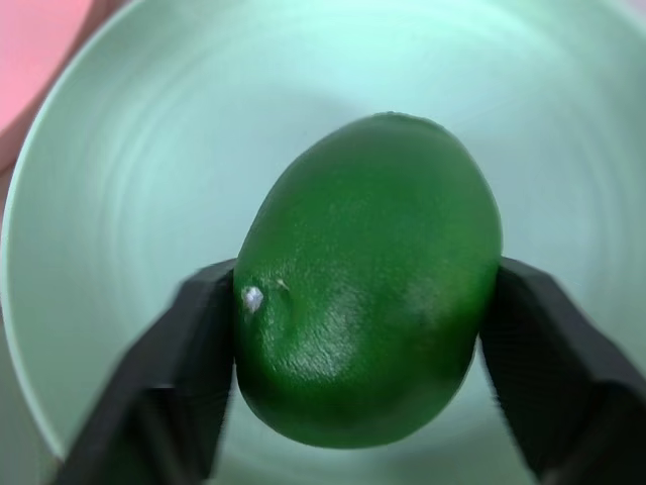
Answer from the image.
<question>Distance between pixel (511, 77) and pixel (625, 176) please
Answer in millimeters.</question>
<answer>48 millimeters</answer>
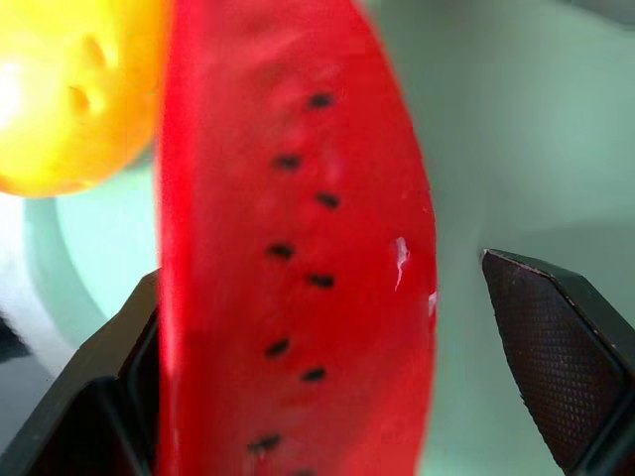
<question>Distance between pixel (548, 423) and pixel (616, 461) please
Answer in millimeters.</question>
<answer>13 millimeters</answer>
